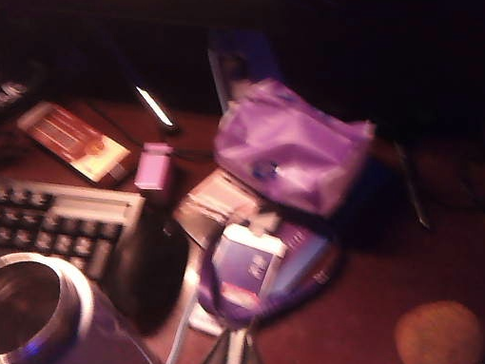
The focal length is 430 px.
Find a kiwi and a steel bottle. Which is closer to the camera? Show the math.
Kiwi: pixel (438, 335), depth: about 34.5 cm
Steel bottle: pixel (32, 324), depth: about 22.2 cm
Compare the depths: 22.2 < 34.5
Closer to the camera: steel bottle
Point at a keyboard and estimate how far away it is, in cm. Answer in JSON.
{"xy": [52, 220], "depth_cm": 42.3}
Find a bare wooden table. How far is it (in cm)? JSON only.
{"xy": [365, 267], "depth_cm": 43.3}
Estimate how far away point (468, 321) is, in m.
0.354
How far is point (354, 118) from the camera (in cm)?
53.8
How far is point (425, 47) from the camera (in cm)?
61.3
